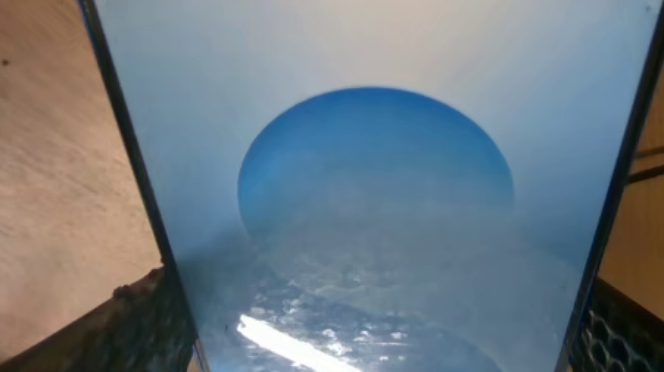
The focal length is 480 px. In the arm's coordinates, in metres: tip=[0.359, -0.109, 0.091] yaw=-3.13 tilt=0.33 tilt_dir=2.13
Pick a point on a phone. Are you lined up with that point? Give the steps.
Phone: at (380, 27)
Going straight down, the gripper lands at: (384, 298)
Offset right in the image ≈ 0.001 m
Offset up in the image ≈ 0.058 m
Image right, in the arm's axes = (cos(yaw), sin(yaw)) = (cos(-3.13), sin(-3.13)) = (-1.000, -0.012)
Image up, in the arm's axes = (-sin(yaw), cos(yaw)) = (0.012, -1.000)
Move = offset right × image right + offset up × image up = 0.001 × (-1.000, -0.012) + 0.058 × (0.012, -1.000) = (0.000, -0.058) m
New position = tip + move = (0.359, -0.109) + (0.000, -0.058) = (0.359, -0.167) m
Distance to move = √(0.000² + (-0.058)²) = 0.058 m
Lined up (within 0.02 m)? 0.058 ≥ 0.02, so no
